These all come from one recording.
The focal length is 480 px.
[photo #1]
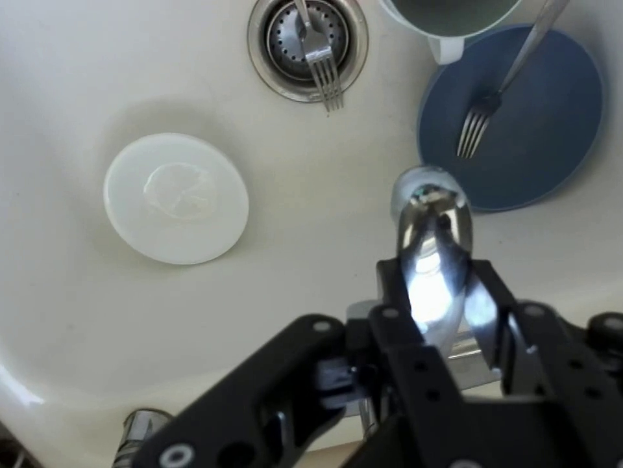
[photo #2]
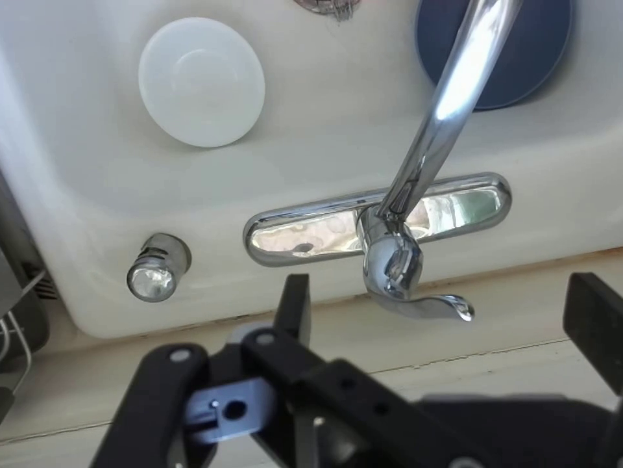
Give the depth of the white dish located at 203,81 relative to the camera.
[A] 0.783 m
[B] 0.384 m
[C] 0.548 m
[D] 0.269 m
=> C
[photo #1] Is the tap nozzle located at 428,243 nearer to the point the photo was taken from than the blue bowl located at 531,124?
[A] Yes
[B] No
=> A
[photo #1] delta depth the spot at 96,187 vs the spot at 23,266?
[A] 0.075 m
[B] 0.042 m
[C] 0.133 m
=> A
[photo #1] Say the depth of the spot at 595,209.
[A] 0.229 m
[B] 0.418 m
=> B
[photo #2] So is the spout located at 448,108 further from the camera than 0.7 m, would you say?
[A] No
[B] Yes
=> A
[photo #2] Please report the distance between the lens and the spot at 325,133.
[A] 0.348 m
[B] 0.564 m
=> B
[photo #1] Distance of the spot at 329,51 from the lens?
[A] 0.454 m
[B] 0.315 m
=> A
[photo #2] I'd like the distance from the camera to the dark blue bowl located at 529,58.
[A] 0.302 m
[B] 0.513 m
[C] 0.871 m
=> B
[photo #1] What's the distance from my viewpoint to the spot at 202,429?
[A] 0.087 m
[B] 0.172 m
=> A
